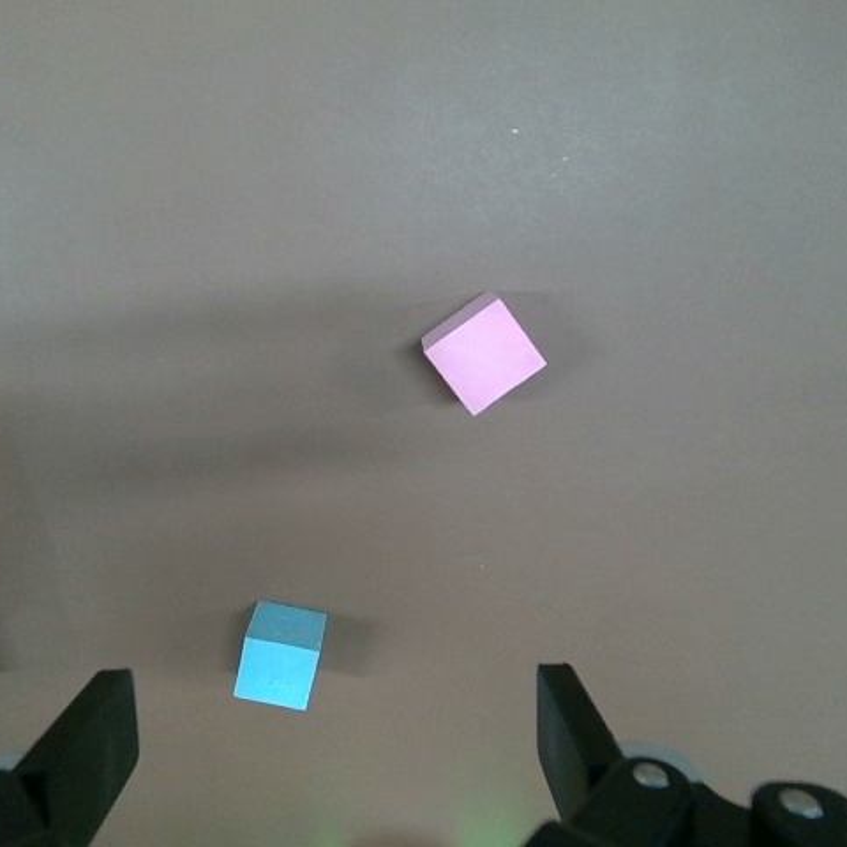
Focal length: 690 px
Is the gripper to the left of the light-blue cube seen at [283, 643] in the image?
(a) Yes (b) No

b

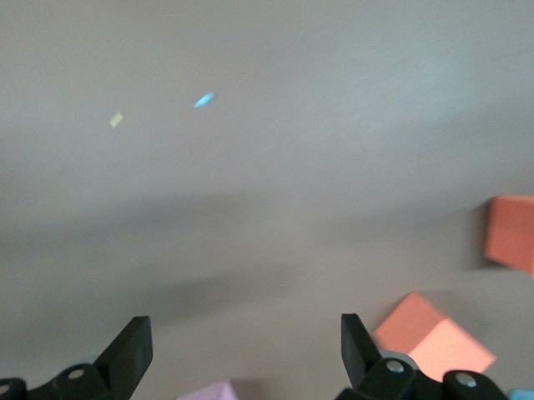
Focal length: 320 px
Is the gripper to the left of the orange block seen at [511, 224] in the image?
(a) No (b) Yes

b

